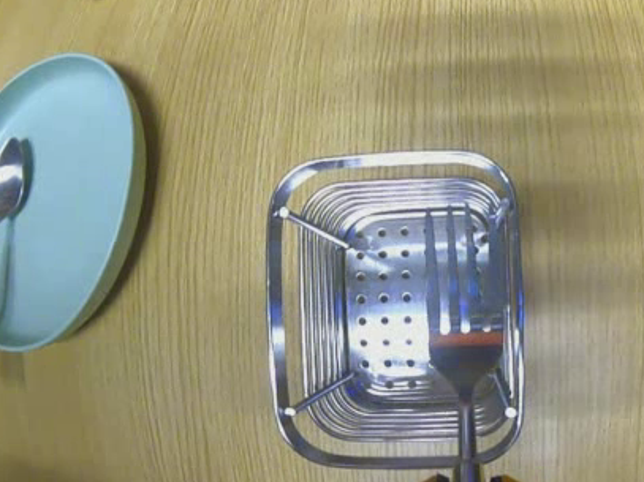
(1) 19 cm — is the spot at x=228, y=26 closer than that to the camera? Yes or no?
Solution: No
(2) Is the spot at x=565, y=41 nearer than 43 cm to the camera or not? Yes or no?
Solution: Yes
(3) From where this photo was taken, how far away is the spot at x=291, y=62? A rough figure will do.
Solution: 29 cm
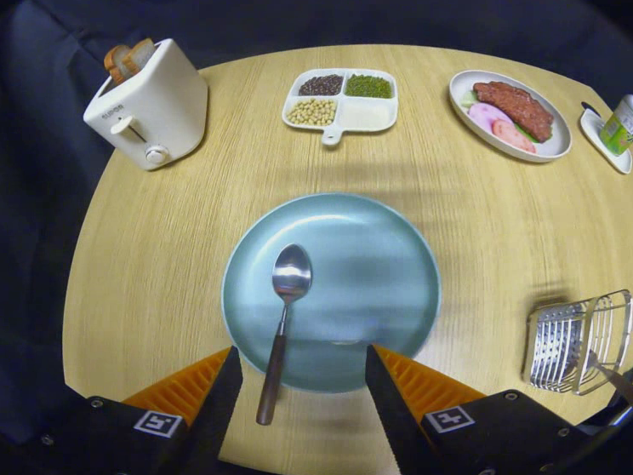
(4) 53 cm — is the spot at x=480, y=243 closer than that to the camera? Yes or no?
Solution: Yes
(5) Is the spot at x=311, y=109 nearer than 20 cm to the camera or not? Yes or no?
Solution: No
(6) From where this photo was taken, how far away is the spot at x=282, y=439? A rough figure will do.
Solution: 22 cm
